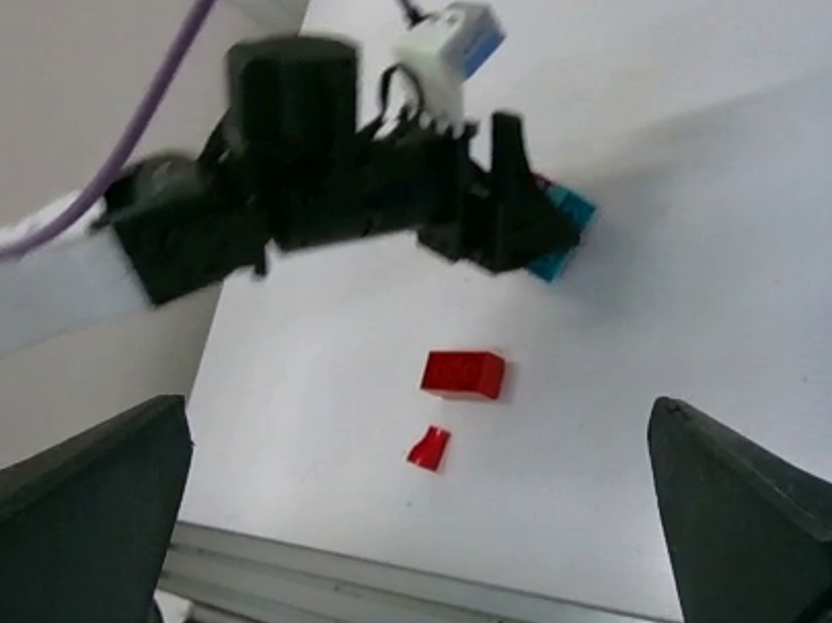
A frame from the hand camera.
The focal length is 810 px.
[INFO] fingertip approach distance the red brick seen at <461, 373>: 27 cm
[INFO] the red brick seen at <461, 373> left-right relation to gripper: right
